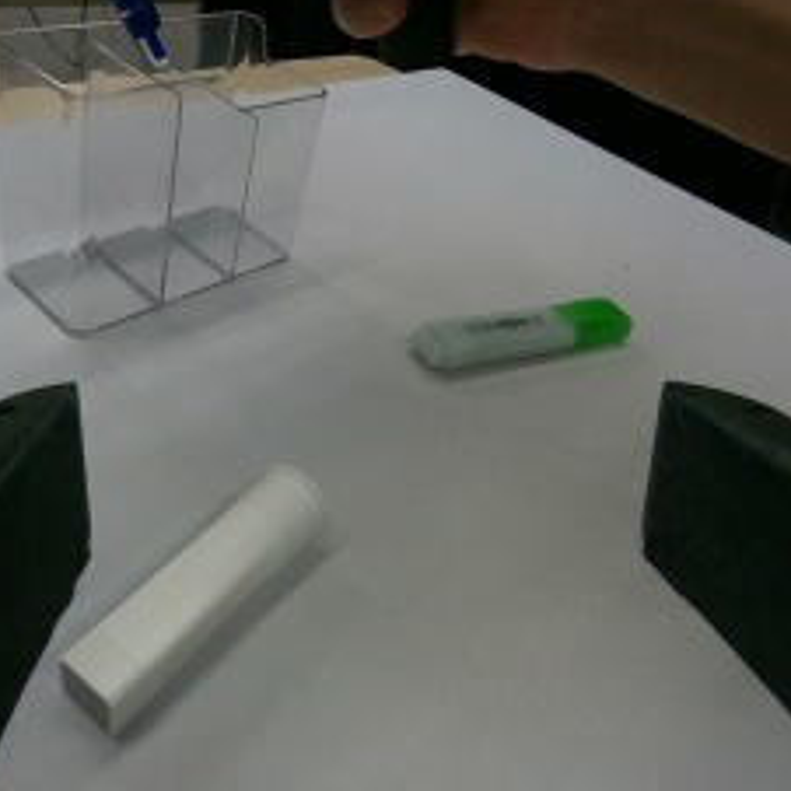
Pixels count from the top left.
How far away does the blue pen sit from the point where this was shot? Answer in cm. Number only. 24.8
Between the green-capped highlighter and the white tube, what's closest to the camera? white tube
Quick check: the white tube wider than 4 centimeters? no
